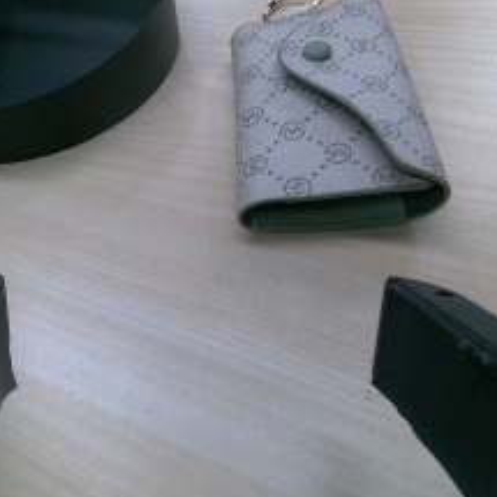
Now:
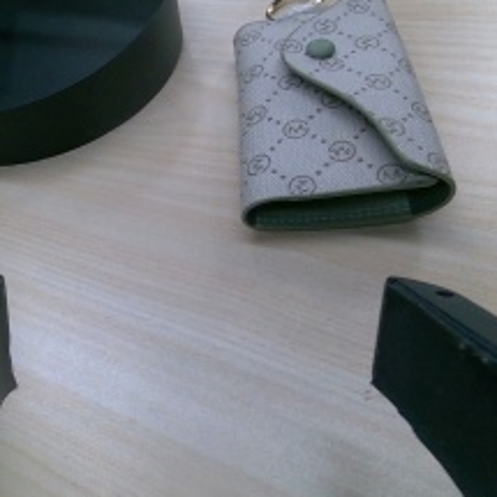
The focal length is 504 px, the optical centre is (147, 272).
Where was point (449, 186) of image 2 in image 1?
[444, 189]
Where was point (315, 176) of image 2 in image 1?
[311, 178]
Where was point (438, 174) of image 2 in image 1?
[432, 177]
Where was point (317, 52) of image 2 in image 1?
[314, 54]
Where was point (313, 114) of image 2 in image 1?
[309, 116]
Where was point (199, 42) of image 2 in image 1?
[196, 42]
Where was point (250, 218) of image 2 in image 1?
[246, 219]
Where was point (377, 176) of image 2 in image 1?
[373, 179]
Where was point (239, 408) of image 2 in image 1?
[234, 408]
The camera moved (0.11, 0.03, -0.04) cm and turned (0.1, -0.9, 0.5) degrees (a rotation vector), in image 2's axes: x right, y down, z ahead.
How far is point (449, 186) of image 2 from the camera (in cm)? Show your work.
In image 1: (444, 189)
Lens distortion: small
Without the rotation = (444, 189) rotated by (-0.1, 0.9, -0.5) degrees = (454, 186)
Shift in x = 454 - 449 = 5 px, too small to triangulate
Depth by eye: about 15.2 cm
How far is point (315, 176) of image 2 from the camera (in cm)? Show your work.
In image 1: (311, 178)
Lens distortion: small
Without the rotation = (311, 178) rotated by (-0.1, 0.9, -0.5) degrees = (319, 177)
Shift in x = 319 - 315 = 4 px, too small to triangulate
Depth by eye: about 16.3 cm
